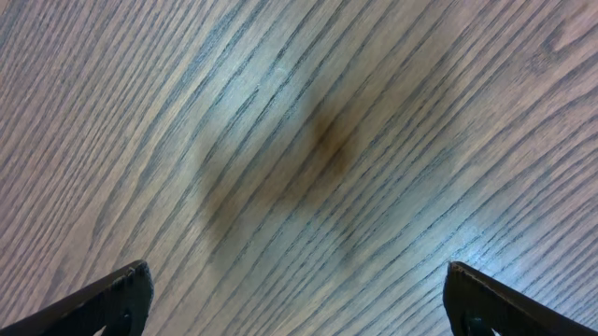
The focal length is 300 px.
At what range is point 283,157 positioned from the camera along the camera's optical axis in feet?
0.496

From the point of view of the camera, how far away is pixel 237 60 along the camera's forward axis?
14.4 centimetres

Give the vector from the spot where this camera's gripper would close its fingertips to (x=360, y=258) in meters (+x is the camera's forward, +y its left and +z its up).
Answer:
(0.064, -0.034, -0.013)

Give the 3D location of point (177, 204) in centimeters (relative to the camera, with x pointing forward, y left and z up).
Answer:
(16.1, 6.3, -2.0)

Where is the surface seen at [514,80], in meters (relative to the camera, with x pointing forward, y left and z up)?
(0.136, -0.099, 0.039)

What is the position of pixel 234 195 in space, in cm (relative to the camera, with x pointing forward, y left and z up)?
(15.7, 3.2, -1.5)

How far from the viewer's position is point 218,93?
0.147 meters

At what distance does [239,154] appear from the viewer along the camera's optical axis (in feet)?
0.501

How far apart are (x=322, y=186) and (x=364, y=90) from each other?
5.1 centimetres

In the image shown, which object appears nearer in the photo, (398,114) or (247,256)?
(398,114)

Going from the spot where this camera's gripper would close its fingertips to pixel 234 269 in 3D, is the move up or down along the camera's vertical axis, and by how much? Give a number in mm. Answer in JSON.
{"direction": "down", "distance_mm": 21}

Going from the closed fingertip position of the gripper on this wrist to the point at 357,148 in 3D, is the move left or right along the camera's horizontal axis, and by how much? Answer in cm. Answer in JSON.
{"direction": "right", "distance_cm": 3.0}

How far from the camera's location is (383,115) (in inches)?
5.66

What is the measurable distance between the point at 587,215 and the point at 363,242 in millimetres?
109

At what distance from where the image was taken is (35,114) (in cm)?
15.6

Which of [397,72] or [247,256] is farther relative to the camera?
[247,256]

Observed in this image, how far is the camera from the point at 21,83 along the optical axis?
15.4 centimetres

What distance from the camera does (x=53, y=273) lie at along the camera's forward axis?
175 mm

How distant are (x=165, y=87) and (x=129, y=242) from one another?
8.8 centimetres

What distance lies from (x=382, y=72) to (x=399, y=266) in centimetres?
9.9

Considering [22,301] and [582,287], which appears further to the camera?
[22,301]

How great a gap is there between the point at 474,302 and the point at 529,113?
104mm

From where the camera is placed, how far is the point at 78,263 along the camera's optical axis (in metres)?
0.173

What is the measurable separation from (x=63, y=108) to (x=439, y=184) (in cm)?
19.5

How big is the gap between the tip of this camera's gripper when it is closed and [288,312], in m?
0.087
